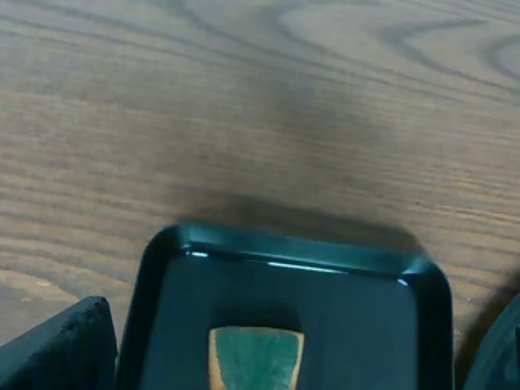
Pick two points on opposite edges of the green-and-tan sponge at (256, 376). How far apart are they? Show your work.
Physical size: about 4.9 cm
Edge pixels: (210, 376), (298, 376)
Apparent size = 298 - 210 = 88 px
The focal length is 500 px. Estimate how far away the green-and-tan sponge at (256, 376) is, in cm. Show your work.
Distance from the camera = focal length * physical size / apparent size = 500 * 4.9 / 88 = 27.8 cm
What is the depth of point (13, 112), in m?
0.353
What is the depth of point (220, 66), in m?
0.400
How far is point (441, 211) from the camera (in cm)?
37.6
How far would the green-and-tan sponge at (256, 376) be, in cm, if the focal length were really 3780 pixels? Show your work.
Distance from the camera = focal length * physical size / apparent size = 3780 * 4.9 / 88 = 210.5 cm
